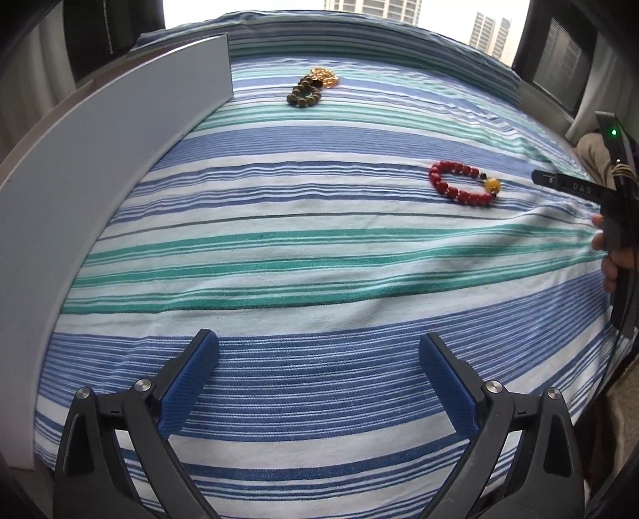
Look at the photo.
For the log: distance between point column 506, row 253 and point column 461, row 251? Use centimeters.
It's about 5.2 centimeters.
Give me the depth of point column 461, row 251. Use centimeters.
About 15.0 centimeters.
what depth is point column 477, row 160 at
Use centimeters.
It's roughly 22.5 centimeters from the lens.
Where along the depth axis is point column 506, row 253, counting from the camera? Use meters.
It's roughly 0.156 meters from the lens.
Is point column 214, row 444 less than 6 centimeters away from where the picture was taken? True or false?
False.
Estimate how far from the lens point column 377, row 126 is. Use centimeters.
Roughly 23.6 centimeters from the viewpoint.
